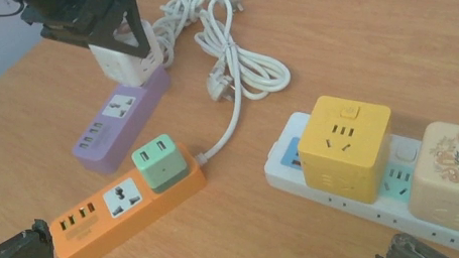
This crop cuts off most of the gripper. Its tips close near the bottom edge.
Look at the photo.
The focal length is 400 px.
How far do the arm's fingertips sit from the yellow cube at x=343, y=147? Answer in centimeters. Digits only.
22.4
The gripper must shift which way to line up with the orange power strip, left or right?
left
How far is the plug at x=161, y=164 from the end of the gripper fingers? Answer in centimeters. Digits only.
27.2
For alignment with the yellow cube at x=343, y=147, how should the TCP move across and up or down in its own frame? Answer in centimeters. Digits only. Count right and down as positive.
9.5, 8.0
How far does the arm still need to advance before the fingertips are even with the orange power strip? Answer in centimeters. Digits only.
23.7
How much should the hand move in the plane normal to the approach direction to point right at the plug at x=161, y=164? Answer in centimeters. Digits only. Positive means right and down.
-5.0, 12.8
